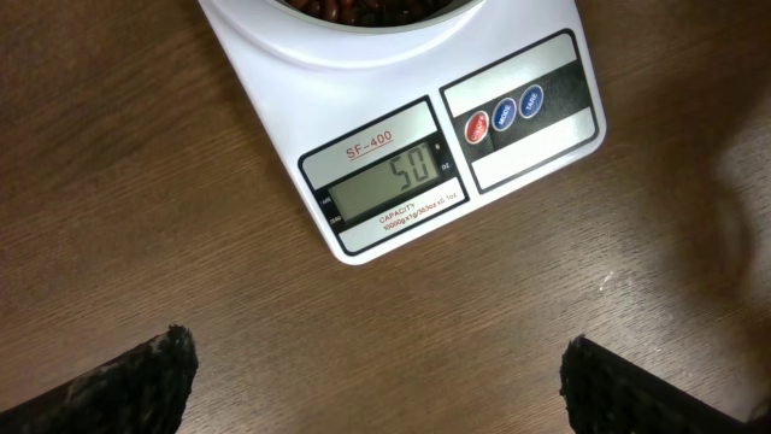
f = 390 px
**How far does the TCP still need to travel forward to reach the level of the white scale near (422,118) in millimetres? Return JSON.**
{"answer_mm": 112}

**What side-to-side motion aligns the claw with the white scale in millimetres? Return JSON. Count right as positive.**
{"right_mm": 17}

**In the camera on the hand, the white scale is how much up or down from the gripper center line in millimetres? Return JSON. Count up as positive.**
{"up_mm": 34}

